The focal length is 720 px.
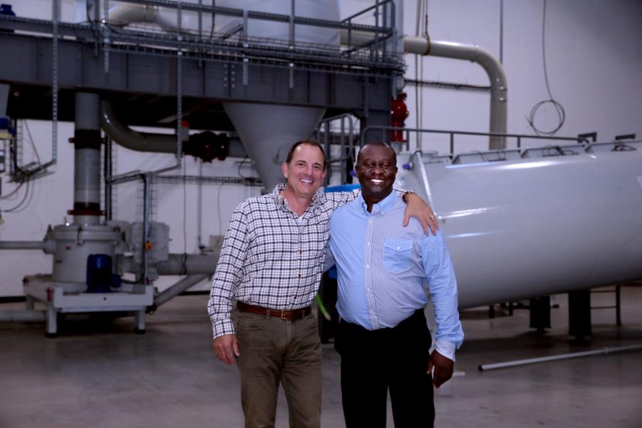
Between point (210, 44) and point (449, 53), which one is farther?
point (449, 53)

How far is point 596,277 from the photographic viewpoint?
290 inches

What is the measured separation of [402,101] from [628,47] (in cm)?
1136

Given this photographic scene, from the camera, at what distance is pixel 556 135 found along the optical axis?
17094 mm

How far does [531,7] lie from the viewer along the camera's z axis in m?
16.6

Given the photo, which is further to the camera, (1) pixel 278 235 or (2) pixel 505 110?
(2) pixel 505 110

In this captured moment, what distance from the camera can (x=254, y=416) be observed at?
2826 millimetres

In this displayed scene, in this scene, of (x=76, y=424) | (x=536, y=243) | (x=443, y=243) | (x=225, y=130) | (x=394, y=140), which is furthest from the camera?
(x=225, y=130)

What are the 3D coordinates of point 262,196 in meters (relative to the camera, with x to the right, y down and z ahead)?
(-0.24, -0.07, 2.94)

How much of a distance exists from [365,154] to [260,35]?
6005 millimetres

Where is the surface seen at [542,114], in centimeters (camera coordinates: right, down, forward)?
(512, -232, 1669)

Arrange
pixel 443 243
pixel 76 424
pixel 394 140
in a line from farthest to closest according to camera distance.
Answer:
pixel 394 140 > pixel 76 424 > pixel 443 243

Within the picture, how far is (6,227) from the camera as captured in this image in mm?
12680

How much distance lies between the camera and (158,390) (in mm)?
5812

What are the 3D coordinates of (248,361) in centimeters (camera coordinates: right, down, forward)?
(-29, 58, 284)

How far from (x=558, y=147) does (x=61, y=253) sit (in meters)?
6.07

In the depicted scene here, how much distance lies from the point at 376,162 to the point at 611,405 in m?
3.42

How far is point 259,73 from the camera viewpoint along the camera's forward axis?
8.44 meters

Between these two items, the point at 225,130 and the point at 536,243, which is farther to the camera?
the point at 225,130

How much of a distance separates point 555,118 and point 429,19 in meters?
3.96

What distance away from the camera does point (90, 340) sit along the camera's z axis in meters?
8.46

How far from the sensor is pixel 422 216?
2.82 m

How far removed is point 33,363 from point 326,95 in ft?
14.6
